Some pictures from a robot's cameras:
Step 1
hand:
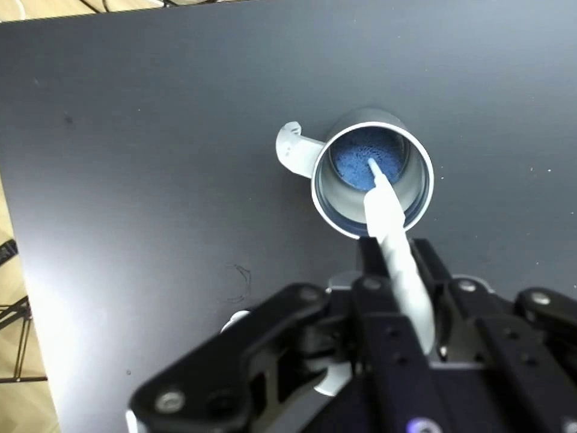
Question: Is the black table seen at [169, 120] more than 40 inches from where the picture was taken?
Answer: nope

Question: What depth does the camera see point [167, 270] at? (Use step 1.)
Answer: roughly 24.1 inches

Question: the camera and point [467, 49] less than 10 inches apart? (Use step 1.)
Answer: nope

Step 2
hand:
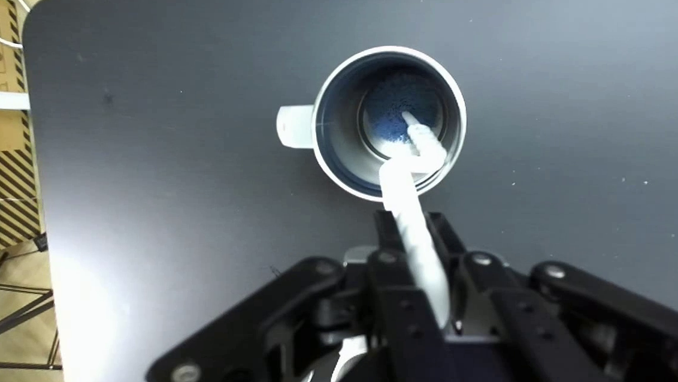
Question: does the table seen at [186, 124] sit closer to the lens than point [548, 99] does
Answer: nope

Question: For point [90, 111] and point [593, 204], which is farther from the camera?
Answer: point [90, 111]

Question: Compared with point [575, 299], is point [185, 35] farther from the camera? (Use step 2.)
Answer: yep

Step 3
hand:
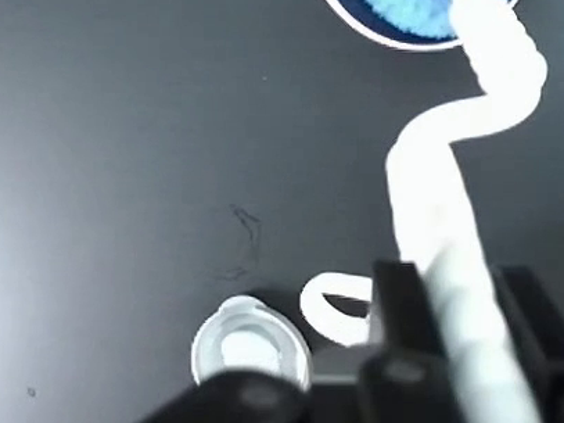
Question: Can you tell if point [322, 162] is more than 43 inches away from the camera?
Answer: nope

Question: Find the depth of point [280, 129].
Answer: roughly 26.2 inches

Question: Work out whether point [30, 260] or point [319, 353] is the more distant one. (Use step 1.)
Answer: point [30, 260]

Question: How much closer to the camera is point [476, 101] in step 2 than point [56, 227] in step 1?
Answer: 6.9 inches

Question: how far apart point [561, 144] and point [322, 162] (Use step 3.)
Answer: roughly 5.9 inches

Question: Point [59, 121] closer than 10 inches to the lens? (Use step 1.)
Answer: nope

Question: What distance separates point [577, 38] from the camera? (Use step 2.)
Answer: roughly 16.6 inches

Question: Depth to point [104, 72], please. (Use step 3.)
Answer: roughly 27.1 inches

